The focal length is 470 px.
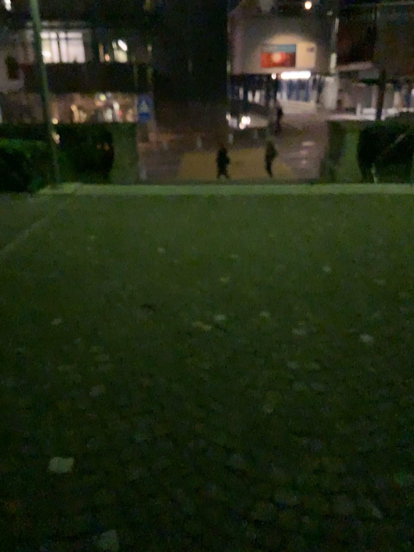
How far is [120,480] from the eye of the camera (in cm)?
192

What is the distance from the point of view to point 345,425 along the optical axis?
2230mm

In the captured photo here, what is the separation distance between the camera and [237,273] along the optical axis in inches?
162

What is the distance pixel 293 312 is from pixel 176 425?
1.44 metres

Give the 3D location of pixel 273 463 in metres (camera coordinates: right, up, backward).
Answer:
(0.29, -0.82, -1.99)

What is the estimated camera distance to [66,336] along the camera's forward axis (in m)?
3.05

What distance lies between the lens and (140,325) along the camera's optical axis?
10.5ft

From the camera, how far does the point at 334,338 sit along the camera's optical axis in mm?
3006

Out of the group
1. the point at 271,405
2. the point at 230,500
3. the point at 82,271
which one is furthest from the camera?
the point at 82,271

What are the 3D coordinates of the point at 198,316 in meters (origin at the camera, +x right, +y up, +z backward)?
(-0.06, -0.33, -3.33)

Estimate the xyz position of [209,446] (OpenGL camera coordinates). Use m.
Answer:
(0.01, -0.79, -2.10)

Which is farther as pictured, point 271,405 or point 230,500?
point 271,405

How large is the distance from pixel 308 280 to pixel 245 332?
1.07m

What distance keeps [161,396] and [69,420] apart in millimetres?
474

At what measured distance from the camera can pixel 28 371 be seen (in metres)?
2.67

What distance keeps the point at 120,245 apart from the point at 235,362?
8.27 ft

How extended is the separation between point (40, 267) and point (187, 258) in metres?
1.36

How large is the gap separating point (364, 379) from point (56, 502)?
166 centimetres

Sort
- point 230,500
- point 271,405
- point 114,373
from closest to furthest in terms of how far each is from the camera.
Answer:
1. point 230,500
2. point 271,405
3. point 114,373

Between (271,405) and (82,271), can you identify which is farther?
(82,271)

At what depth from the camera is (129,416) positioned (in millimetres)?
2301

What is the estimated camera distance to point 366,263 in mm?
4297

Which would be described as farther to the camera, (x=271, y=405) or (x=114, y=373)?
(x=114, y=373)
